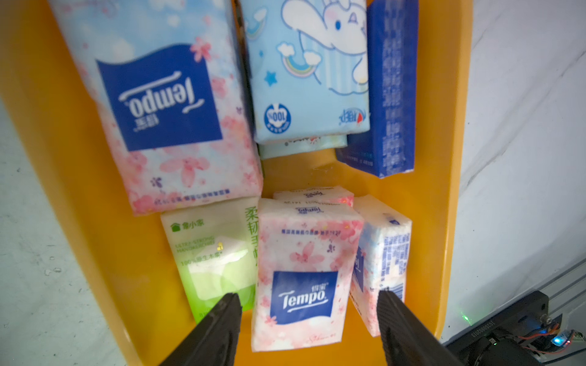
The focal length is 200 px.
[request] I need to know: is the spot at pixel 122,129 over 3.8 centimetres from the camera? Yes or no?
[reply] Yes.
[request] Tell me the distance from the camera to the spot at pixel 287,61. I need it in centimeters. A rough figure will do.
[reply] 8 centimetres.
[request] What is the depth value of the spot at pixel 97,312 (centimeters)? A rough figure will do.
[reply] 14 centimetres.
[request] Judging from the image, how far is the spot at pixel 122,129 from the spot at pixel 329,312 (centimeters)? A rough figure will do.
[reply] 12 centimetres.
